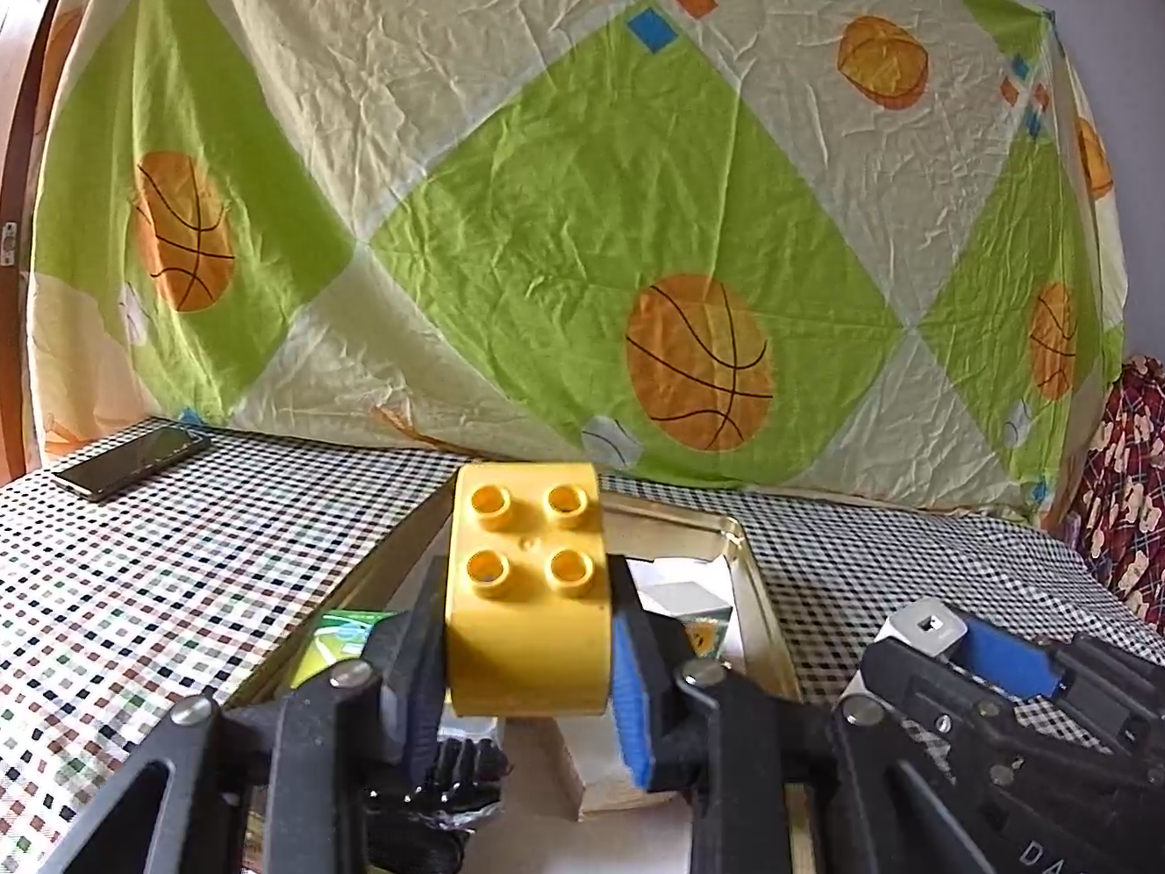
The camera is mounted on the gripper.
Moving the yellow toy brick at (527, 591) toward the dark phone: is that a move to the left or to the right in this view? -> left
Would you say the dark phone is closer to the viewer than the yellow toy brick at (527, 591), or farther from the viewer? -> farther
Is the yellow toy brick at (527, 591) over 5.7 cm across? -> no
